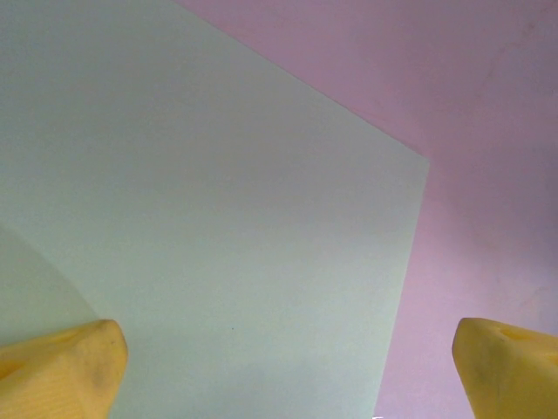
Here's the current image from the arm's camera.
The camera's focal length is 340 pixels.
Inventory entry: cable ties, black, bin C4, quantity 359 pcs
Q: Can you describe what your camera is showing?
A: I see a plain, pale grey-green flat surface with a corner against a pinkish-purple area, with my two gripper fingers at the lower edges.
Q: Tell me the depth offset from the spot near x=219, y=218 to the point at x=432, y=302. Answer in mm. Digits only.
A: 64
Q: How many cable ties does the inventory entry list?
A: The entry lists 359 pcs of cable ties.
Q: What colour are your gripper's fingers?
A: My gripper's fingers are yellow.
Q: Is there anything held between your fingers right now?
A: No, nothing
